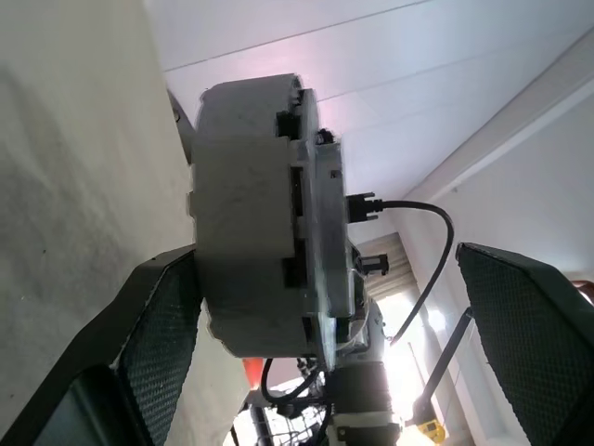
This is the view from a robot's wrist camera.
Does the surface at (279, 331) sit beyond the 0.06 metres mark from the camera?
yes

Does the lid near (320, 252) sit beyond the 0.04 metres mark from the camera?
yes

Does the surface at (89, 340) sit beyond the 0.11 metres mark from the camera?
no

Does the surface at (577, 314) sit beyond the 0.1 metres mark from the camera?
no

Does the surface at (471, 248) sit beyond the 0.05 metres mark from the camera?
yes

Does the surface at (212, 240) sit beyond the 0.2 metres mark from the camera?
no

